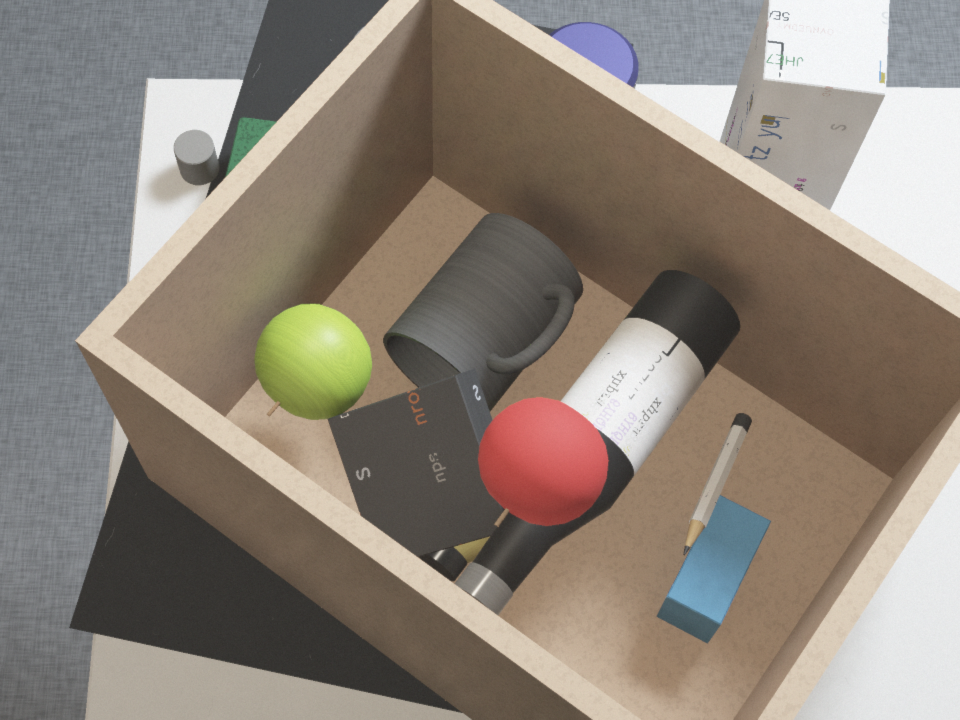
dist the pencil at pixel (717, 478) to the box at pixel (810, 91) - 24 centimetres
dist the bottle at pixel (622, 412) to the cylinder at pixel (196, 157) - 37 centimetres
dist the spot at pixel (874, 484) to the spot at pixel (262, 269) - 42 centimetres
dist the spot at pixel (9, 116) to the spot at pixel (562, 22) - 73 centimetres
